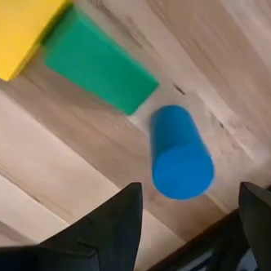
Is the blue round block @ x=180, y=155 small enough across to fit a 15 millimeters opening?
=> no
Quick one: depth of the blue round block @ x=180, y=155 in mm?
=> 126
